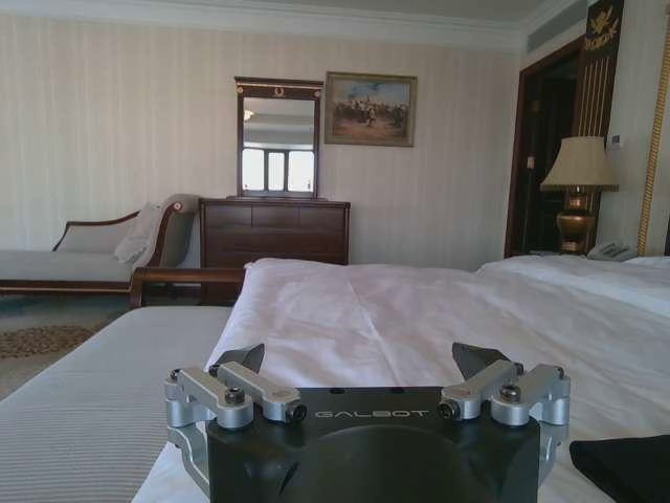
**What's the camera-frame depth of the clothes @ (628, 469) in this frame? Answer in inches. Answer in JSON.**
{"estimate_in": 16.5}

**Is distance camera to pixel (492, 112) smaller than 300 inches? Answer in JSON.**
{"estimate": true}

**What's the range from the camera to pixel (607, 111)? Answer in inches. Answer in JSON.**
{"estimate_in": 103.6}

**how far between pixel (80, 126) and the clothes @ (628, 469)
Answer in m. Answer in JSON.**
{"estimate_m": 4.043}

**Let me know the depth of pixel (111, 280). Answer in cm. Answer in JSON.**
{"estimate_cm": 288.2}

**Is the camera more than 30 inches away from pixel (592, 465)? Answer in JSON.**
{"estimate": false}

